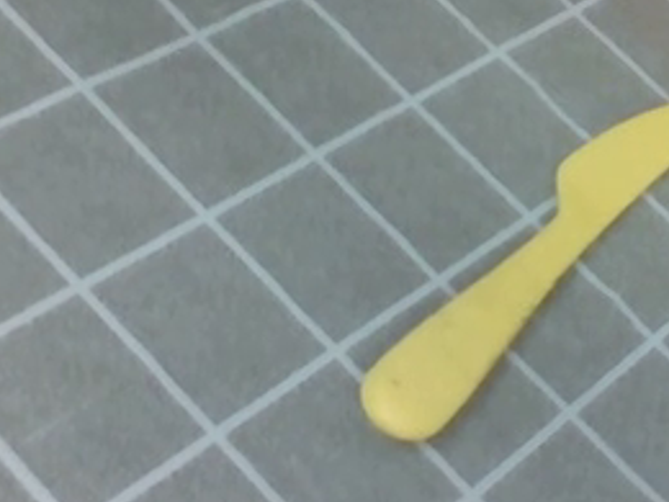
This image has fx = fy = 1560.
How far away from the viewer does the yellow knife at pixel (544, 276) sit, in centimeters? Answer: 39.6
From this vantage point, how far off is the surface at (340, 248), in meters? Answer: 0.388
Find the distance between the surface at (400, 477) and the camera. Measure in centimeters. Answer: 35.4
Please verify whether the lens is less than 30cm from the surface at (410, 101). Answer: No.
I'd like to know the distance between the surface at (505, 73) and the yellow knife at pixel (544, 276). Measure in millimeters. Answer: 75
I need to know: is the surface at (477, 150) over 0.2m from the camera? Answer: Yes.
